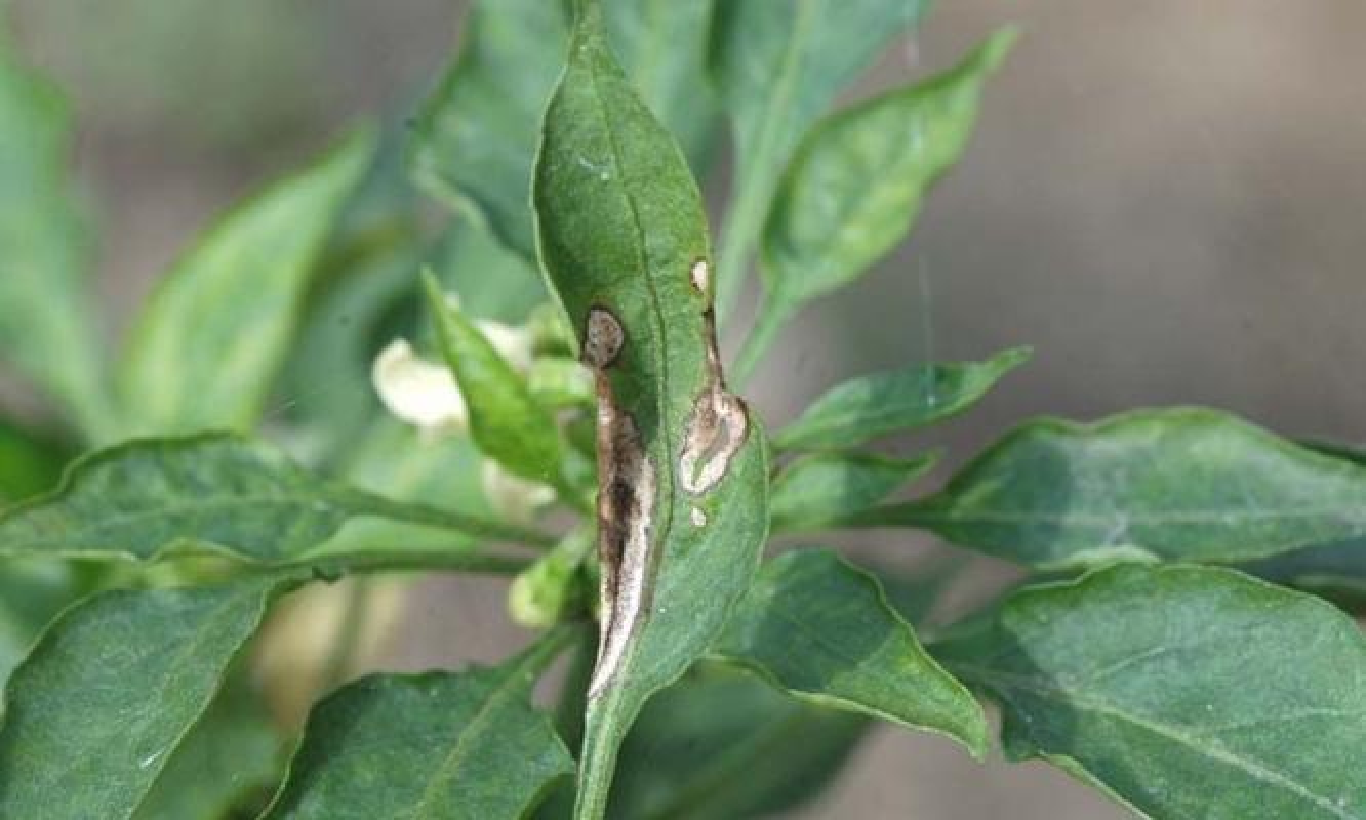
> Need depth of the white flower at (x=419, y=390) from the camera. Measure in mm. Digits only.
340
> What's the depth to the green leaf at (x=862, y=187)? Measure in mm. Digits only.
335
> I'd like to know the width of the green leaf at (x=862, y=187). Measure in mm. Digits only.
14
